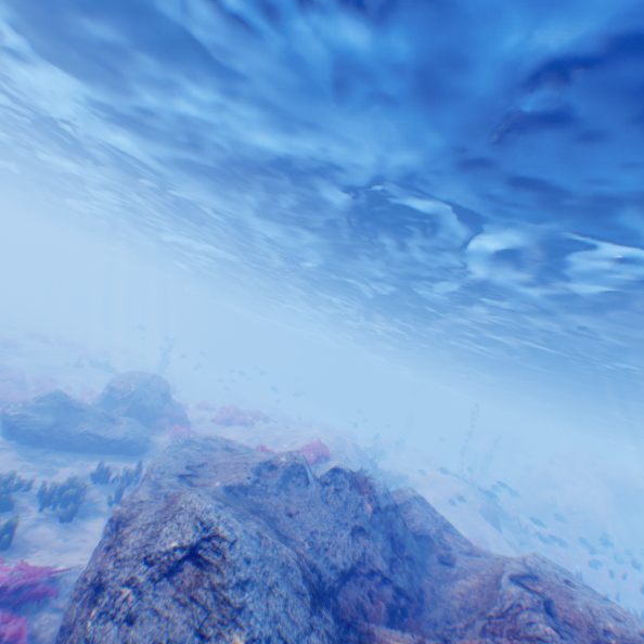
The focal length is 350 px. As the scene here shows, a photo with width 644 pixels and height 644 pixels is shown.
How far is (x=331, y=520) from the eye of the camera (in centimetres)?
744

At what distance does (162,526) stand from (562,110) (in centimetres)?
1060

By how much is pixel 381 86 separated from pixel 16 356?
96.6ft

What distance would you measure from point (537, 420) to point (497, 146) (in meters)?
57.0

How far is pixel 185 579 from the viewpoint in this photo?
4.83 metres

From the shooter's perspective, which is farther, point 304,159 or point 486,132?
point 304,159

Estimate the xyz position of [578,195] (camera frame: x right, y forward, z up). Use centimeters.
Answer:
(662, 870, 327)

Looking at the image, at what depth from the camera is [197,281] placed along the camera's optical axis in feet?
173

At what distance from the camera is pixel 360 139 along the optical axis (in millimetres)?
9885

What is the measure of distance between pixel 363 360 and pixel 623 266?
5910cm

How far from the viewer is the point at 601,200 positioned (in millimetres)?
8546

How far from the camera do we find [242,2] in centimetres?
734

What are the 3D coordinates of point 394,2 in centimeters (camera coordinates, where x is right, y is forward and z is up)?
(133, 616, 585)

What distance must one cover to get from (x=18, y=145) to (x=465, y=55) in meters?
29.0

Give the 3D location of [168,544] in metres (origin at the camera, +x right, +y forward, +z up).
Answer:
(-2.22, 5.18, -3.22)

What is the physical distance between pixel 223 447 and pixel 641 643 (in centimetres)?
961

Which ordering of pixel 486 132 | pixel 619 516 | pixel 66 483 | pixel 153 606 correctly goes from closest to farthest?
pixel 153 606 < pixel 486 132 < pixel 66 483 < pixel 619 516

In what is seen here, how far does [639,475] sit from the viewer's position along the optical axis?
106ft

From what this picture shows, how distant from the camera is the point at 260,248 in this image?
2406cm

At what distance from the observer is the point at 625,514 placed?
3212 centimetres

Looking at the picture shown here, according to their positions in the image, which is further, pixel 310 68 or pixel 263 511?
pixel 310 68

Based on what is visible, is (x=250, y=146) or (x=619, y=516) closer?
(x=250, y=146)

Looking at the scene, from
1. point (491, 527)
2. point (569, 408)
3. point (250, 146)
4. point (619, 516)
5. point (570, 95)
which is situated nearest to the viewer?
point (570, 95)
